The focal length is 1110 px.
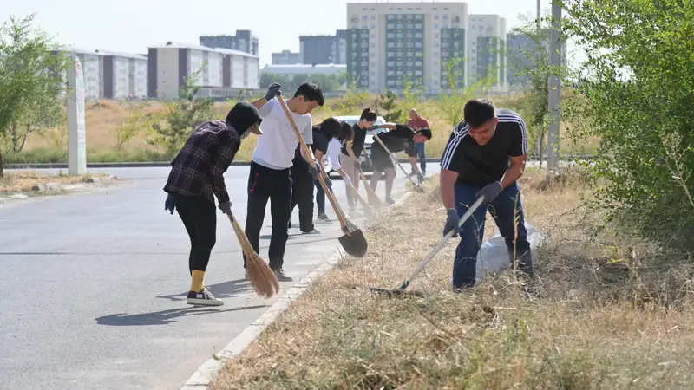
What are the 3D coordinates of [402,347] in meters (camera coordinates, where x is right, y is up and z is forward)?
(0.25, -0.70, 5.05)

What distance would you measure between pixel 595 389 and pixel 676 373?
0.34 m

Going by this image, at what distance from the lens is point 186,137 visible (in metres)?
41.1

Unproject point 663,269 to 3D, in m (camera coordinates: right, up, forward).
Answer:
(2.19, -0.51, 7.65)

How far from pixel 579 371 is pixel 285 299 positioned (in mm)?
3840

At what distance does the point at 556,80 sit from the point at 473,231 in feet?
37.8

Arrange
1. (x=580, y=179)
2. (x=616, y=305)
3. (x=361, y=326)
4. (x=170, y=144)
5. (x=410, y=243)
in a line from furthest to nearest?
(x=170, y=144) → (x=580, y=179) → (x=410, y=243) → (x=616, y=305) → (x=361, y=326)

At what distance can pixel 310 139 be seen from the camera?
402 inches

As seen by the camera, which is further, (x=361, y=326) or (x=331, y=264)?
(x=331, y=264)

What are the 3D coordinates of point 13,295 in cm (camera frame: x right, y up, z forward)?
(-264, -80, 875)

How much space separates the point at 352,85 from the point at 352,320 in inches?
1574

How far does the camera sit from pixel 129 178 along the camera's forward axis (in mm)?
28750

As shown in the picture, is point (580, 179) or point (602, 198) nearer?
point (602, 198)

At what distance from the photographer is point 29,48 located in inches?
957

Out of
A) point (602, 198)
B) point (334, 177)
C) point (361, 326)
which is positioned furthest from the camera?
point (334, 177)

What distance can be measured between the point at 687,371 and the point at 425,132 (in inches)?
677

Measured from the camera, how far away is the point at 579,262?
8516mm

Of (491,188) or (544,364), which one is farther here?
(491,188)

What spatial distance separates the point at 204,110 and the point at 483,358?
121 feet

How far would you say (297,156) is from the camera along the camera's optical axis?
39.3 ft

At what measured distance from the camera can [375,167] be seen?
59.0ft

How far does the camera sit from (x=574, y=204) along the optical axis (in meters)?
13.8

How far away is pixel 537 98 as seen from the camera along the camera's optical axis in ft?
85.4
